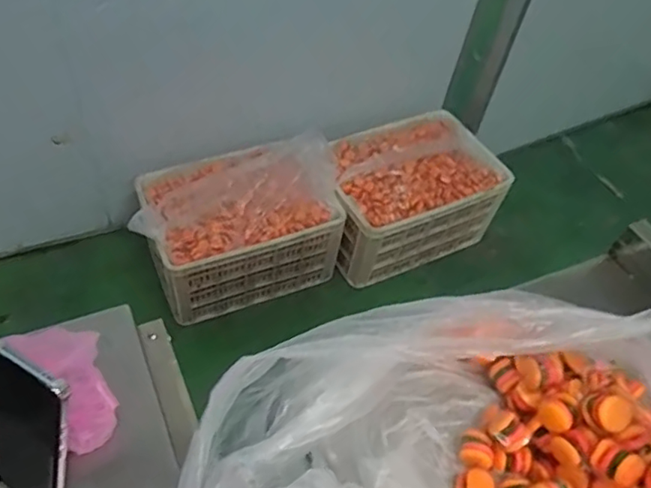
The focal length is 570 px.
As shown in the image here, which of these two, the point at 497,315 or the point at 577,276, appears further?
the point at 577,276

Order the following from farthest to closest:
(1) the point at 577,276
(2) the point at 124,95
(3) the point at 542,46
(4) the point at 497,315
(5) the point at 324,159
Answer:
(3) the point at 542,46 > (5) the point at 324,159 > (2) the point at 124,95 > (1) the point at 577,276 > (4) the point at 497,315

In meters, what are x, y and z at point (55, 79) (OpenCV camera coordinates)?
(-0.592, -0.357, 1.220)

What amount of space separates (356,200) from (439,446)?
1059mm

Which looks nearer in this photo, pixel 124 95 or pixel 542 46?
pixel 124 95

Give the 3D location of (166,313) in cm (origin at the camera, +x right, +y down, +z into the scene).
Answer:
(-53.9, 23.5, 188.0)

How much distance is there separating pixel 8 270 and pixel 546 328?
5.043 ft

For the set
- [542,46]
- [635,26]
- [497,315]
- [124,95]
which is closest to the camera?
[497,315]

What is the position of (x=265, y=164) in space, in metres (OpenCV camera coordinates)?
(-0.152, -0.195, 1.437)

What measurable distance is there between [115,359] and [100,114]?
0.964m

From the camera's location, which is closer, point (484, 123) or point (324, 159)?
point (324, 159)

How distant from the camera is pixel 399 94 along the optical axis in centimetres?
182.3

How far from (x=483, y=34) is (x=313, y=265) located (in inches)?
31.90

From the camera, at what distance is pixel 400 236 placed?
157.4 cm

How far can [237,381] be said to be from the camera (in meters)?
0.486

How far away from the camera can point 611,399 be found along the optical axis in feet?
1.635

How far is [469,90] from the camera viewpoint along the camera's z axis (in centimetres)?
183.4

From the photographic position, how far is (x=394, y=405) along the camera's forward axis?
56.3 centimetres

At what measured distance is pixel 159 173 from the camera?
5.114 feet

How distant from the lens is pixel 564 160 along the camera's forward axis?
207.5 centimetres

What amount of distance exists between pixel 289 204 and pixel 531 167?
101.4cm

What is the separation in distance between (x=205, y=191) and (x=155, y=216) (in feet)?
0.485

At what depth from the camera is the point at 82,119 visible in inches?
54.05
